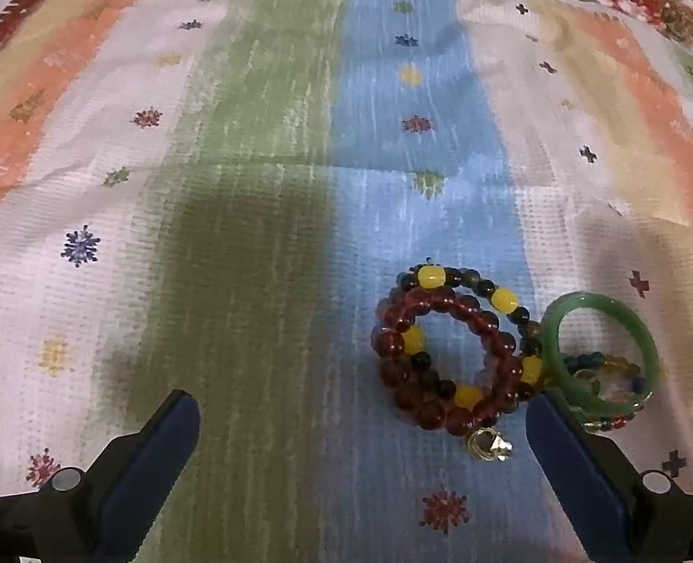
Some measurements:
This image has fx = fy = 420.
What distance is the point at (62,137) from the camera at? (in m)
It's roughly 0.234 m from the lens.

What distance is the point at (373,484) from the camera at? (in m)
It's roughly 0.163 m from the lens.

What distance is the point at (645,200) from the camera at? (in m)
It's roughly 0.255 m from the lens.

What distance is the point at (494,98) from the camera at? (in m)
It's roughly 0.286 m from the lens.

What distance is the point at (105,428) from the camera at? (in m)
It's roughly 0.157 m from the lens.

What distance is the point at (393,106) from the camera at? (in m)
It's roughly 0.269 m from the lens.

